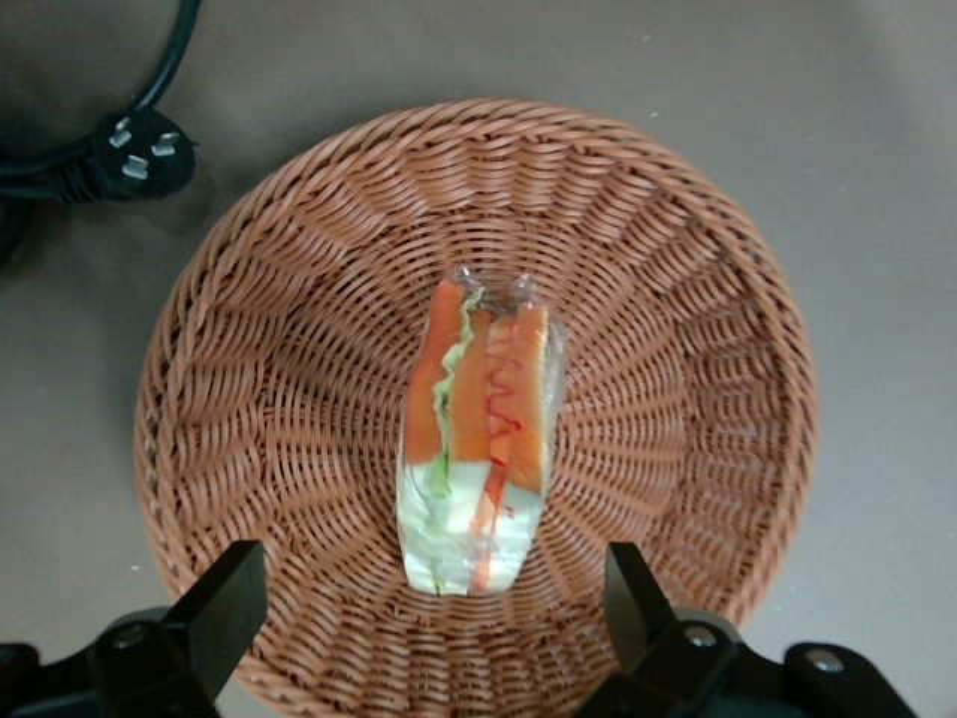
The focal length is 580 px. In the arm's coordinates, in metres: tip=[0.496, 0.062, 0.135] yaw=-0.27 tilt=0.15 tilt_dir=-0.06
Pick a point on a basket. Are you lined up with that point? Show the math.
Basket: pixel (284, 347)
Where the gripper would land: (433, 516)
Gap right in the picture ≈ -0.061 m
Gap up in the picture ≈ 0.047 m
Picture right, in the arm's axes = (cos(yaw), sin(yaw)) = (cos(-0.27), sin(-0.27)) = (0.964, -0.267)
Picture up, in the arm's axes = (-sin(yaw), cos(yaw)) = (0.267, 0.964)
Move = gap right · picture right + gap up · picture up = -0.061 · (0.964, -0.267) + 0.047 · (0.267, 0.964) = (-0.046, 0.062) m
Target = tip + move = (0.496, 0.062) + (-0.046, 0.062) = (0.450, 0.124) m
Length of the move = √((-0.046)² + 0.062²) = 0.077 m
Lined up (within 0.02 m)? 0.077 ≥ 0.02, so no
